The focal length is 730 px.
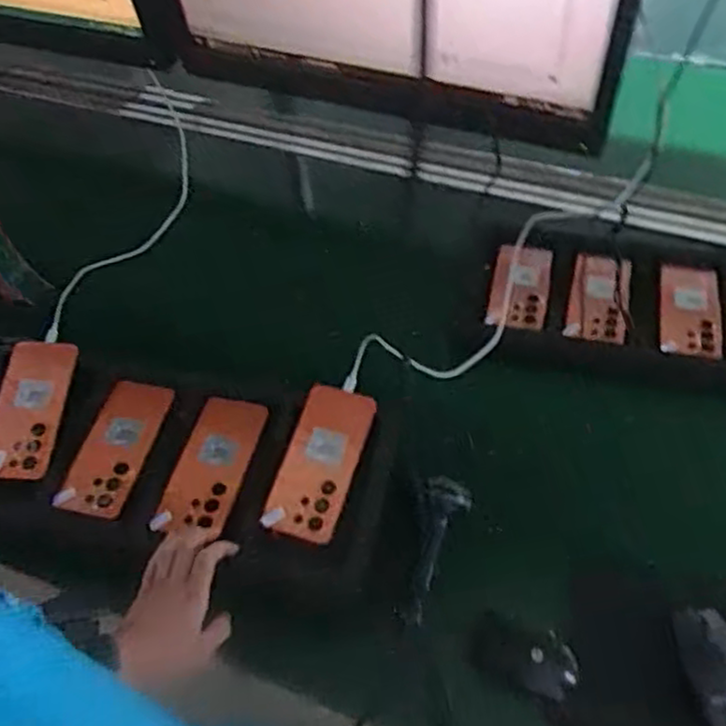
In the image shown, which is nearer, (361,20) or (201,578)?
(361,20)

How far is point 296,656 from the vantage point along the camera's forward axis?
28.51 inches

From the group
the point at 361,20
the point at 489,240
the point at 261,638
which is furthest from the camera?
the point at 489,240

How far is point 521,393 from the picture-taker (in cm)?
85.5

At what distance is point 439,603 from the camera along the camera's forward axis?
74.4 cm

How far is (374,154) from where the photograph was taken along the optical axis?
1240 mm

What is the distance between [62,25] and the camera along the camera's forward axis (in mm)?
673

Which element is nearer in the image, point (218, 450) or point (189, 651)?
point (189, 651)

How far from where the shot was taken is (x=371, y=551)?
74.7 centimetres

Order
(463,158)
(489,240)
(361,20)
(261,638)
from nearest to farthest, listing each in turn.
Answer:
(361,20) → (261,638) → (489,240) → (463,158)

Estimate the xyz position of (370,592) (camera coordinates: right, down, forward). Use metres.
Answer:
(0.008, 0.233, 0.738)

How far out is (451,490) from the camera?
77.8 cm

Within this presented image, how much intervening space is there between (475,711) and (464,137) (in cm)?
86.0

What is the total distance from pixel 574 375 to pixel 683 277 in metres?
0.255

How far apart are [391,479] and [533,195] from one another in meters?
0.587

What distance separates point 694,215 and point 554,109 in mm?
671

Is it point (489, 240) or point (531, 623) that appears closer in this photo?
point (531, 623)

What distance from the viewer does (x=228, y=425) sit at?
821 millimetres

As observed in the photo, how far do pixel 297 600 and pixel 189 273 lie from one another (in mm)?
589

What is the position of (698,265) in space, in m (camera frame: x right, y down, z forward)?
(0.475, -0.138, 1.030)

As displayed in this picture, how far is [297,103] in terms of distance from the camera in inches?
47.73

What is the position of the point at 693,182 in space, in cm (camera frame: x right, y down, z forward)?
(51.0, -27.8, 112.0)

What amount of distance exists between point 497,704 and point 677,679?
0.590 feet
